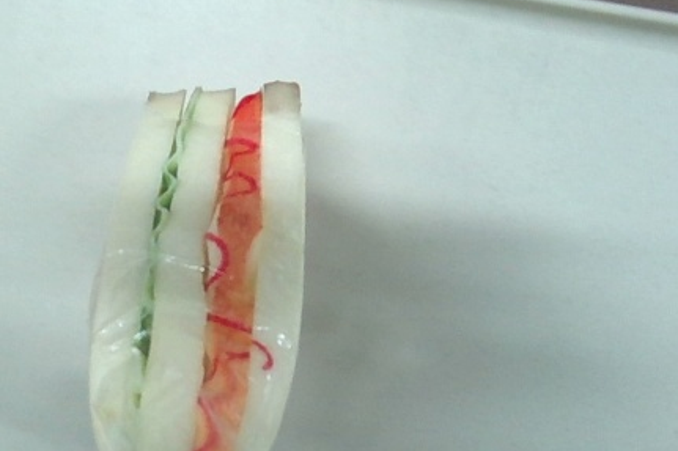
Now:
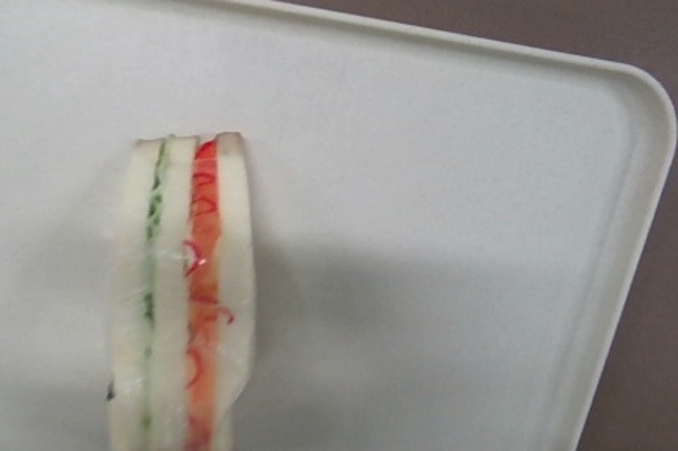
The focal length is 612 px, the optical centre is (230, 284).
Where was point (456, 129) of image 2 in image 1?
[677, 132]
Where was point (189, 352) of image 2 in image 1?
moved
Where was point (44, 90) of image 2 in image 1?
[198, 81]
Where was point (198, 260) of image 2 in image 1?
moved
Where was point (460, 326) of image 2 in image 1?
[652, 358]
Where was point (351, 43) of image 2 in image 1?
[558, 28]
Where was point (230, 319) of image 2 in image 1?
moved
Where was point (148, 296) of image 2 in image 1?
moved
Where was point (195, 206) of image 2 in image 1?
moved
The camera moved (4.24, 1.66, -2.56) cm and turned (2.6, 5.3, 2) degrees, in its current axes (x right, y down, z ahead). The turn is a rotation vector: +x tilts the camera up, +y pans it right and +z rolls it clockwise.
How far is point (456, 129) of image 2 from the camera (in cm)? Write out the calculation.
Same point in image 1: (677, 132)
Lens distortion: small
Corrected for the turn = (677, 132) rotated by (-2.6, -5.3, -2) degrees = (587, 156)
Shift in x = 587 - 456 = 131 px
Pixels from centre = 587 - 230 = 357 px
Depth = (focal length * move right - pixels from centre * move ahead) / shift = (612 * 4.24 - 357 * (-2.56)) / 131 = (2594.88 - (-913.92)) / 131 = 3508.8 / 131 = 26.8 cm
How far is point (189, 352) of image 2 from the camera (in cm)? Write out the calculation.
Same point in image 1: it moved, so can't triangulate
Estimated depth ~ 19.8 cm
